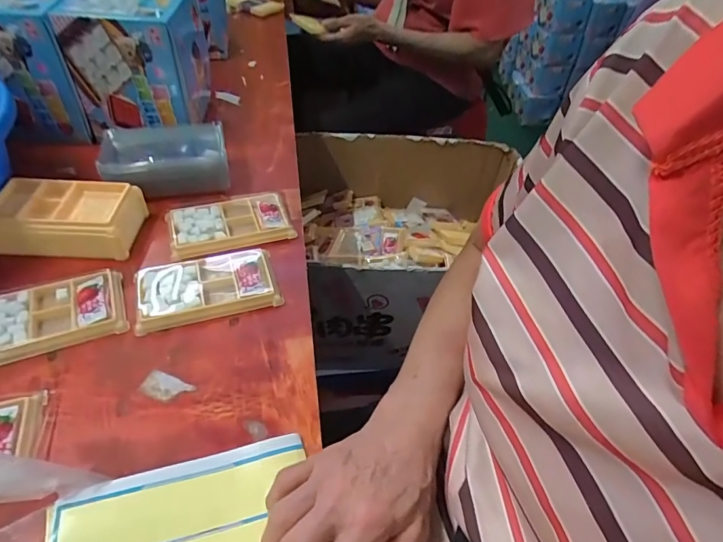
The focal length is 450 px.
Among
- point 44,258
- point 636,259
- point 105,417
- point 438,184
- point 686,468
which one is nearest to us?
point 686,468

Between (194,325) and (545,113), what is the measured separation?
6.855 feet

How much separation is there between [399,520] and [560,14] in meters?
2.23

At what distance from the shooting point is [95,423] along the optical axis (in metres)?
0.36

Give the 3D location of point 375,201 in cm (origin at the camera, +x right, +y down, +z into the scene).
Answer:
(3.2, -15.7, 101.0)

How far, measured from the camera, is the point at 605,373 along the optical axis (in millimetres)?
209

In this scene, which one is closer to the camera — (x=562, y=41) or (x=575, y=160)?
(x=575, y=160)

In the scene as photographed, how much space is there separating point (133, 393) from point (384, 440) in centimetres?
22.0

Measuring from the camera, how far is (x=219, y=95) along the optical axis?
2.462ft

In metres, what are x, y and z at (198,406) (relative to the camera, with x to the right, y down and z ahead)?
(-0.137, 0.114, 0.378)

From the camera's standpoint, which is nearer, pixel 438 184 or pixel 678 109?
pixel 678 109

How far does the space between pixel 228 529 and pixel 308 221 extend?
66.4 cm

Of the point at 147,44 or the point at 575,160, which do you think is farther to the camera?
the point at 147,44

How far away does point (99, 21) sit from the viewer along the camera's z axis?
52.1cm

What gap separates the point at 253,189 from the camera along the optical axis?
60.3 cm

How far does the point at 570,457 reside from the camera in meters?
0.21

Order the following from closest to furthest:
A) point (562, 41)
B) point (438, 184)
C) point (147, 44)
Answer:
point (147, 44) → point (438, 184) → point (562, 41)

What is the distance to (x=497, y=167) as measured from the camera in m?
0.97

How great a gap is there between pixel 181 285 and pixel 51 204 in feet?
0.56

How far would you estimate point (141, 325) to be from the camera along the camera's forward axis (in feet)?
1.38

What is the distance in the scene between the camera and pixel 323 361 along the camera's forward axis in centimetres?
86.7

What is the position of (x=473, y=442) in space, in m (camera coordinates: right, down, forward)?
(0.072, 0.110, 0.288)

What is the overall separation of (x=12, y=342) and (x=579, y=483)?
1.451ft
